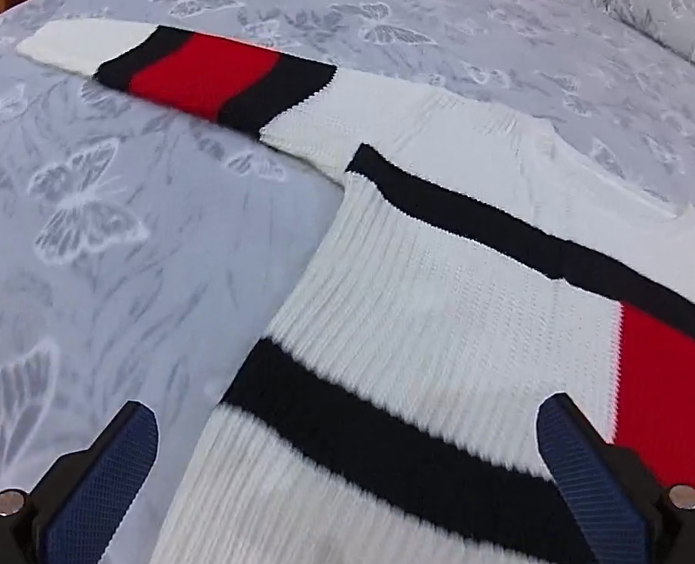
### Estimate how far the white sweater at pixel [423, 456] lies from point [469, 223] in the physical scene. [centimeters]
18.2 cm

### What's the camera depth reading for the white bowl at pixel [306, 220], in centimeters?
I don't see a white bowl.

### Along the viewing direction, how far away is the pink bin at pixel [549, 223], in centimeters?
The camera can't see the pink bin from here.

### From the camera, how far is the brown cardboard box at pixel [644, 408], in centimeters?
This image doesn't seem to have a brown cardboard box in it.

